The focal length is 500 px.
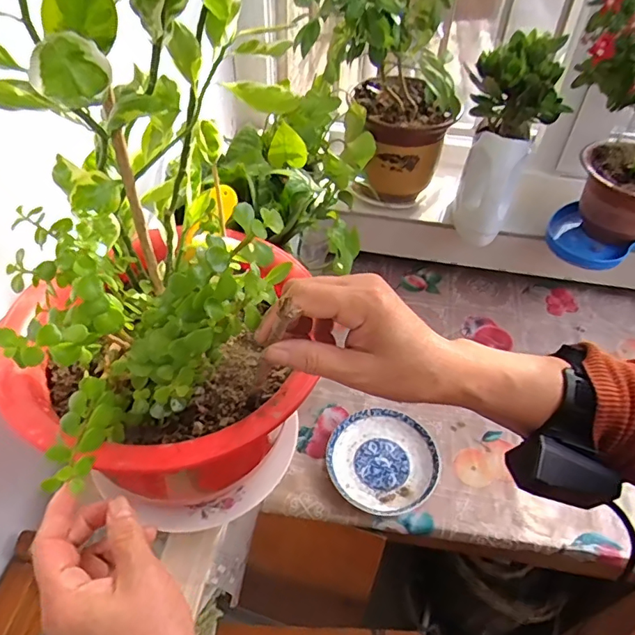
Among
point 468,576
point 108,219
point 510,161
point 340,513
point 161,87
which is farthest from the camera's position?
point 468,576

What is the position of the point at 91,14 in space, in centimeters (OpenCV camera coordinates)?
(-10.3, -13.9, 22.9)

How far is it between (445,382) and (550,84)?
62.1 cm

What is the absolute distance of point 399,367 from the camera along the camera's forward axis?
0.30 metres

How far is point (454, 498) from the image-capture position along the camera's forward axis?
0.68 metres

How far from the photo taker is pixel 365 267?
1.01m

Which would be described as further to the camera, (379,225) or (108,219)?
(379,225)

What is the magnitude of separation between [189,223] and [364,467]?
0.44 metres

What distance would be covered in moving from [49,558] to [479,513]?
54.2 cm

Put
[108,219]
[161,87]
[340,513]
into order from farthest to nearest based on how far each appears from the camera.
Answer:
1. [340,513]
2. [108,219]
3. [161,87]

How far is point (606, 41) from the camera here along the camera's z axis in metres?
0.67

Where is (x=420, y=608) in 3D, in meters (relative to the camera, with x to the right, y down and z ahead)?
(0.208, 0.591, 1.017)

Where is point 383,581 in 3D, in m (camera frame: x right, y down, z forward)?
(0.135, 0.538, 1.021)

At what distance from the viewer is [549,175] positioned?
1003 mm

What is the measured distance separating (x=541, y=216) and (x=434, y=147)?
282mm

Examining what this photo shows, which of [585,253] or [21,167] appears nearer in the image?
[21,167]

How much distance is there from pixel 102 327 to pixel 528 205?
827 millimetres

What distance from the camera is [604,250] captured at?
0.85 meters

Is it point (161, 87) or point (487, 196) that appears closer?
point (161, 87)

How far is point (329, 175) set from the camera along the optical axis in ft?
2.22

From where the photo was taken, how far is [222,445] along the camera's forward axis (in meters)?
0.36

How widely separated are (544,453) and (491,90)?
620 millimetres

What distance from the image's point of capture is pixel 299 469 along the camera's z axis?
0.71 m
